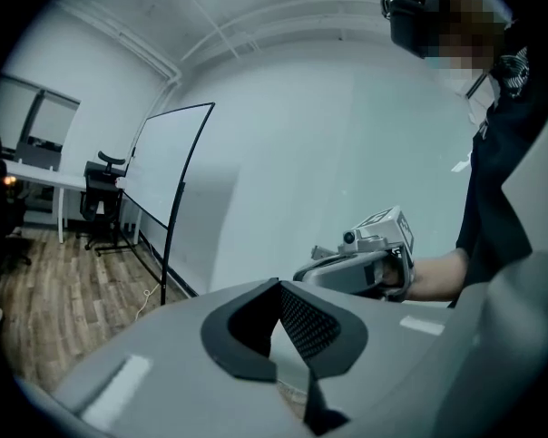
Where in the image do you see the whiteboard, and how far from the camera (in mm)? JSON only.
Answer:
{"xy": [165, 170], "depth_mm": 814}

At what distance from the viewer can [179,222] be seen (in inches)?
56.37

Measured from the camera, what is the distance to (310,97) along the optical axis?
0.897 meters

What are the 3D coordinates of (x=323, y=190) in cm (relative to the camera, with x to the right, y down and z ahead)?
(33.3, -19.0, 88.0)

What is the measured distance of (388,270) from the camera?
13.3cm

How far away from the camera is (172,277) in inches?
57.62

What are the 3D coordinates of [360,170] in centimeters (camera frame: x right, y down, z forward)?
(56.8, -31.6, 77.8)

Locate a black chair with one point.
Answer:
(102,179)

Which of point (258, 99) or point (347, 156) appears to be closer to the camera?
point (347, 156)

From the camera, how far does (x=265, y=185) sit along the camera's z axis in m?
1.041

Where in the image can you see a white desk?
(34, 175)

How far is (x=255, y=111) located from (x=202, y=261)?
1.575 metres

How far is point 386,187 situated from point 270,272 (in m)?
1.002

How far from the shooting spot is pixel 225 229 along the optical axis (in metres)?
1.173

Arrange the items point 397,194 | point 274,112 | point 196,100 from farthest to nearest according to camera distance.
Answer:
point 196,100
point 274,112
point 397,194

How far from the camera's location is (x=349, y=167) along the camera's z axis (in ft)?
2.645

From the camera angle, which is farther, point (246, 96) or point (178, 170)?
point (246, 96)

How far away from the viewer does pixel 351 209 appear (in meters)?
0.807

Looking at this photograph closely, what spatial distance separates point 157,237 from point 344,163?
2417 mm

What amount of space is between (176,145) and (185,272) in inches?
51.96
